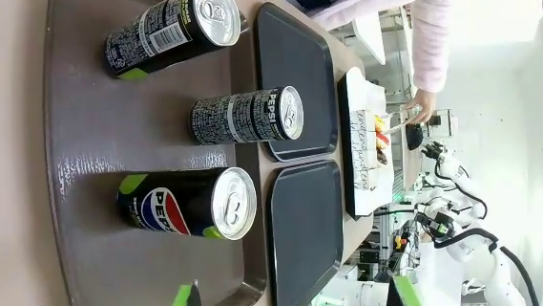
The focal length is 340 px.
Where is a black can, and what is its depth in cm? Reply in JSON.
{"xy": [261, 115], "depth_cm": 31.0}
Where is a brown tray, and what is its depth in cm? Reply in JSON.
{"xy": [109, 126], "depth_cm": 27.2}
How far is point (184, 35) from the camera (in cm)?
21.4
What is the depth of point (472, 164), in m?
3.463
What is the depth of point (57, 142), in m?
0.228
